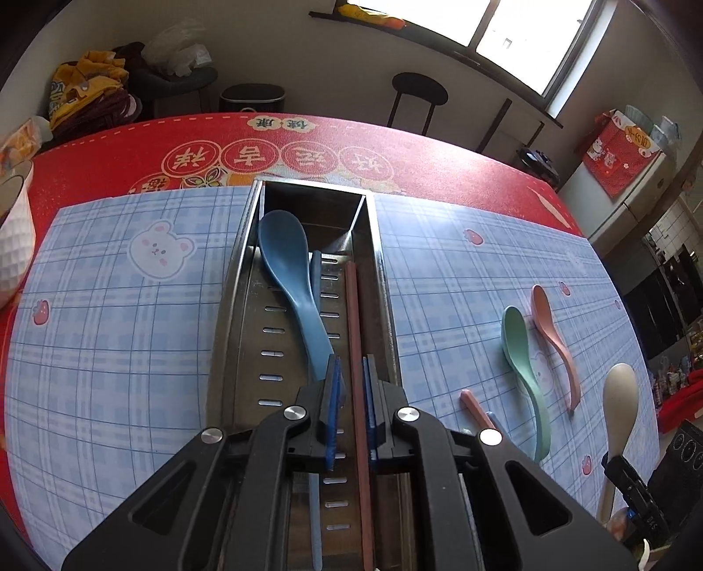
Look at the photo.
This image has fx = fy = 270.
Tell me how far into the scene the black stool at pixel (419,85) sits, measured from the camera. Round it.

Roughly 33 inches.

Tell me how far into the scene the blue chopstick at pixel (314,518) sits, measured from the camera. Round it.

Roughly 4 inches.

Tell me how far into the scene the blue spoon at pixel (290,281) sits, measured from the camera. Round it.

Roughly 7 inches.

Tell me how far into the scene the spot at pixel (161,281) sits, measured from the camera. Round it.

Roughly 6 inches.

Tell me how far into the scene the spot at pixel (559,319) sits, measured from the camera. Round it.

Roughly 10 inches.

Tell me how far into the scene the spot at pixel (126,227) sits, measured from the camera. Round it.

Roughly 7 inches.

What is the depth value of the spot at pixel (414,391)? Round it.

Roughly 7 inches.

